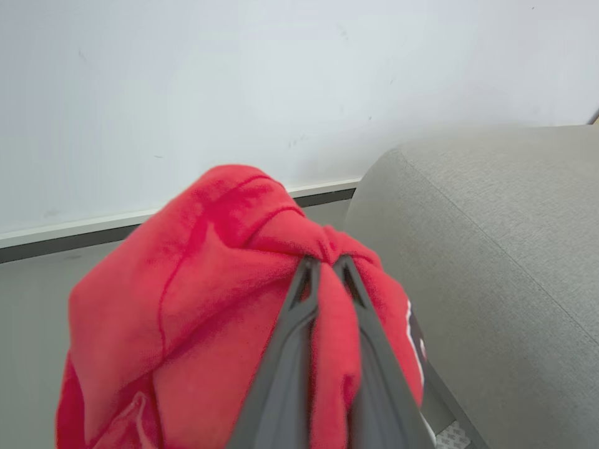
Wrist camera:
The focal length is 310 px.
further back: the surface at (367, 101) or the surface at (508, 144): the surface at (367, 101)
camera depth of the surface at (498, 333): 0.370 metres
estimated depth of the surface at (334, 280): 0.089 metres
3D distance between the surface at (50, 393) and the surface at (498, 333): 0.666 metres
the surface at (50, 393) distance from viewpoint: 0.469 metres
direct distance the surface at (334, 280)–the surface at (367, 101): 0.719 metres
